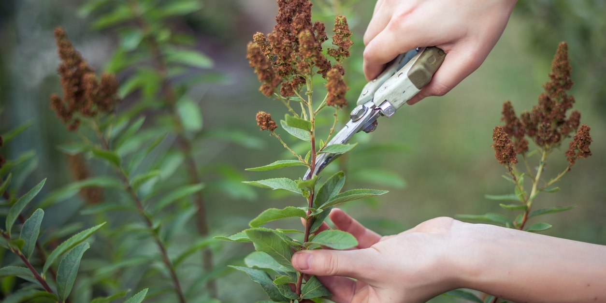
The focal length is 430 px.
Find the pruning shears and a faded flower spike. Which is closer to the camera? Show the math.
Pruning shears: pixel (384, 96), depth ~ 36.0 cm
Faded flower spike: pixel (80, 86), depth ~ 48.7 cm
Comparison: 36.0 < 48.7
Answer: pruning shears
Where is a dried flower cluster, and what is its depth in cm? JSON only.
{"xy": [548, 116], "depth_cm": 39.6}
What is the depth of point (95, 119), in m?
0.50
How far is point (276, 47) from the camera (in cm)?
32.0
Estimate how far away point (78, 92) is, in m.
0.49
